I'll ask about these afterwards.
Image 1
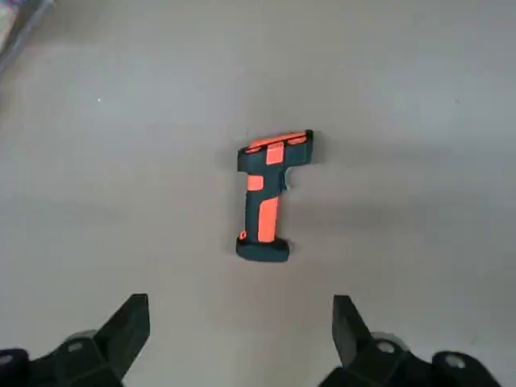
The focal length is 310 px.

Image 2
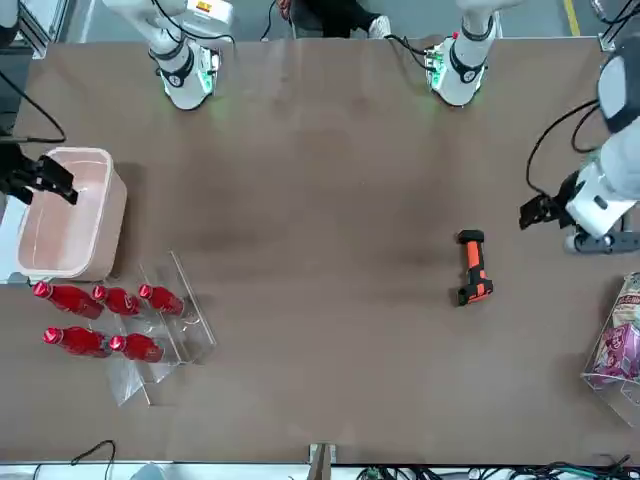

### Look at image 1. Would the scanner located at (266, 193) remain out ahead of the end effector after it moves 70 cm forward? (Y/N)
N.

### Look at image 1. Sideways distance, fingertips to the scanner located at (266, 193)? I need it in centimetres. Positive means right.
1.3

